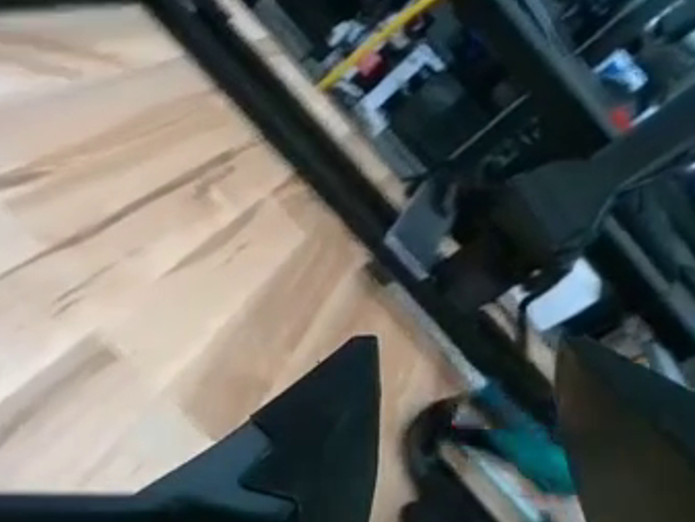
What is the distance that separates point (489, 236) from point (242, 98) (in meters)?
0.240

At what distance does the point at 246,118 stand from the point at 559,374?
499 millimetres

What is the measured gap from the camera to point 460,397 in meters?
0.494

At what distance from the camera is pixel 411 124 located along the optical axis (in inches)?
138.16

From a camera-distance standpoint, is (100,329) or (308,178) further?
(308,178)

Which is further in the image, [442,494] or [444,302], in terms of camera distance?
[444,302]

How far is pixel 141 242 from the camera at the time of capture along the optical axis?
15.06 inches

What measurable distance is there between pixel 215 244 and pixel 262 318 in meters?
0.057

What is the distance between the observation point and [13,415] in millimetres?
270

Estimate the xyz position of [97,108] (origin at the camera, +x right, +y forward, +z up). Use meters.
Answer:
(-0.155, 0.425, 0.096)

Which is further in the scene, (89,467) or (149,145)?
(149,145)

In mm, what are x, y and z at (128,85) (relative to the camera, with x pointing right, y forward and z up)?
(-150, 465, 121)

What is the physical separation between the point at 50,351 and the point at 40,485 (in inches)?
2.38

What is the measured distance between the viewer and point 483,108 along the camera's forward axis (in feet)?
11.197

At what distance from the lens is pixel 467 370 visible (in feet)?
1.832

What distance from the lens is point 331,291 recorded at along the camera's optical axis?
49.7 centimetres

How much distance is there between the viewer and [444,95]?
3.428 m
